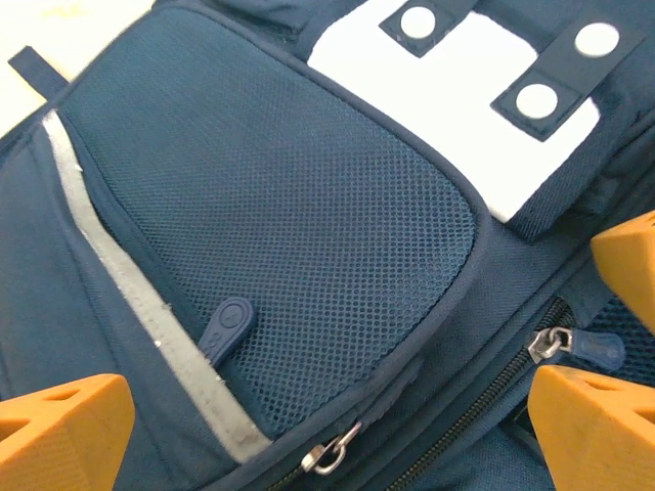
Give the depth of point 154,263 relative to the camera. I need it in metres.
0.152 m.
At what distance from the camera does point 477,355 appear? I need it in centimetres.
13.6 cm.
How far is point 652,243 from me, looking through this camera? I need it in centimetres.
9.6 cm.
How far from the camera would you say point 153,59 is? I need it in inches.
7.9 in.
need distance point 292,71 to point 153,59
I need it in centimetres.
8.1 cm.
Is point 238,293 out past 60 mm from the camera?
Yes.
